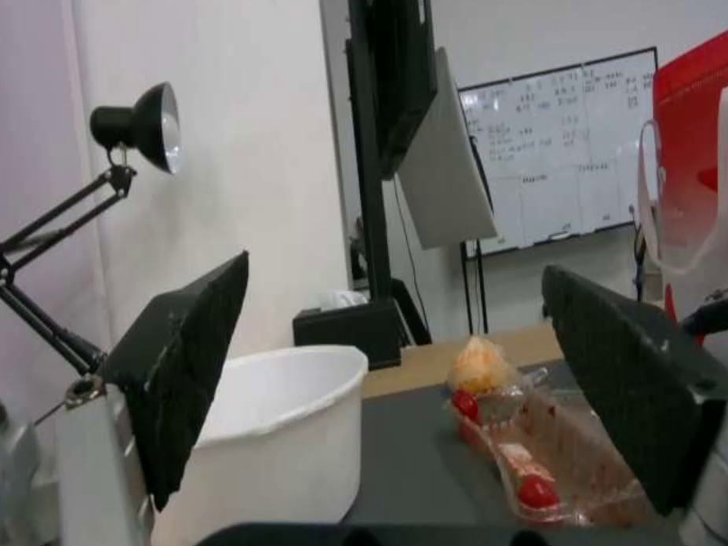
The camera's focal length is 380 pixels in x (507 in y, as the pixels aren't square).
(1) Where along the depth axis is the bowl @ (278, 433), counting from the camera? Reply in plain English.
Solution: 26.1 centimetres.
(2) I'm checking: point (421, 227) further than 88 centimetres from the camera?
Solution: Yes
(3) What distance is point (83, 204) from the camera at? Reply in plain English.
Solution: Around 81.8 centimetres.
